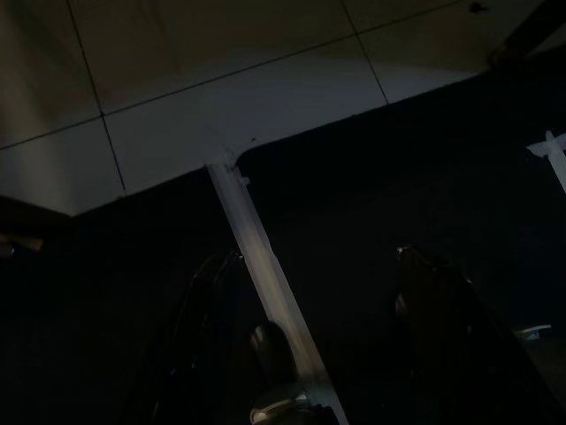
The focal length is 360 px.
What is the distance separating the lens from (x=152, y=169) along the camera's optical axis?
707mm

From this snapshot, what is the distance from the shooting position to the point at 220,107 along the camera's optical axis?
29.09 inches

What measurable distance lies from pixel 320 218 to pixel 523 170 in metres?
0.44

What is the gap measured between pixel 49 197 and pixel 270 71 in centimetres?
51.3

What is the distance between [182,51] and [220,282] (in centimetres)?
80.1

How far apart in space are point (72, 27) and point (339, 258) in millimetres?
764

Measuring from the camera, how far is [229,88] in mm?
752

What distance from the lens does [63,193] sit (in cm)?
69.3

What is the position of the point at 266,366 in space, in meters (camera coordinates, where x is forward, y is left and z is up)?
(0.657, 0.040, -0.293)

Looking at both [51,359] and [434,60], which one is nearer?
[51,359]

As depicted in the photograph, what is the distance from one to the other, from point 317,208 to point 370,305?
0.704ft

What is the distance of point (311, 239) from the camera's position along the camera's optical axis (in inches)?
27.48

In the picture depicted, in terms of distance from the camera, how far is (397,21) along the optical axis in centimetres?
82.8

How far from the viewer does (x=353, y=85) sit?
0.78 metres

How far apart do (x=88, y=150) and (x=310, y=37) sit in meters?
0.53

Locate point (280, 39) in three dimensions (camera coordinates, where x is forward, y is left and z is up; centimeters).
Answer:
(79.5, 1.7, 37.3)

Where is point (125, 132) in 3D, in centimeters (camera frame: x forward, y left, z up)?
(72.3, 33.2, 15.2)

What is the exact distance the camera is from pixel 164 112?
73.4 cm

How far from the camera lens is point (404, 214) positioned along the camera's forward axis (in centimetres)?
71.8
